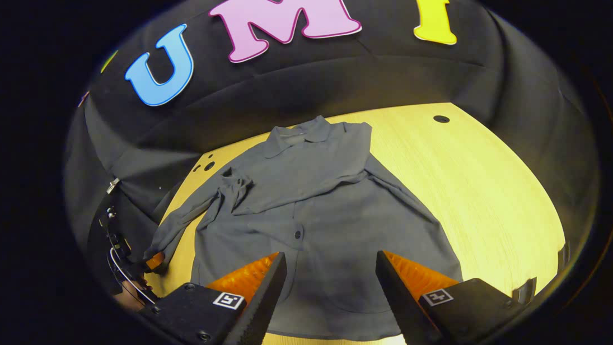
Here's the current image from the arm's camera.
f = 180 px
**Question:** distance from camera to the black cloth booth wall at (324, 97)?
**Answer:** Approx. 53.2 centimeters.

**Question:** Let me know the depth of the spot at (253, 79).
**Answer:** Approx. 45.3 centimeters.

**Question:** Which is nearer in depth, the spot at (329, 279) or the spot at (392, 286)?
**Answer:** The spot at (392, 286).

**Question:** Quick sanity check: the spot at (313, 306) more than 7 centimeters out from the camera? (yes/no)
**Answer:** Yes.

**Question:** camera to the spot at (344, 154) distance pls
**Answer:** Approx. 41.4 centimeters.

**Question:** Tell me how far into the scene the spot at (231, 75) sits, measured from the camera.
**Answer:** Approx. 42.7 centimeters.

